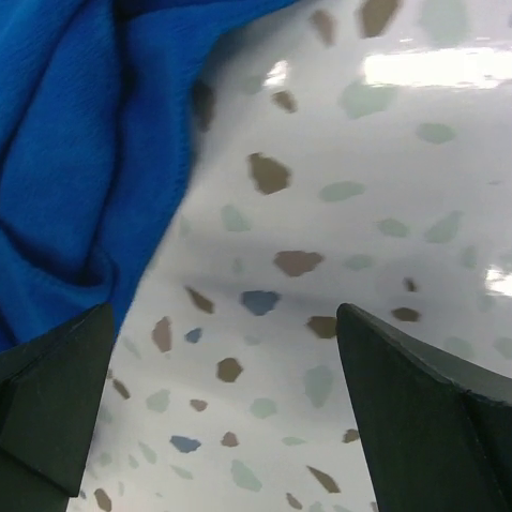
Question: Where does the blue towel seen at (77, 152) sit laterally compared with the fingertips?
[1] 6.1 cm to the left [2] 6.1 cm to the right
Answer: [1] 6.1 cm to the left

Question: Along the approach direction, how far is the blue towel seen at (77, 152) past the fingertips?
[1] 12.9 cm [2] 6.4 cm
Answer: [2] 6.4 cm

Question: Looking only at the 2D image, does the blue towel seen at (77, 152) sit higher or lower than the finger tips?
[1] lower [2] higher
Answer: [2] higher

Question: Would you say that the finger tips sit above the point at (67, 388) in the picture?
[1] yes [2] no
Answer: [1] yes

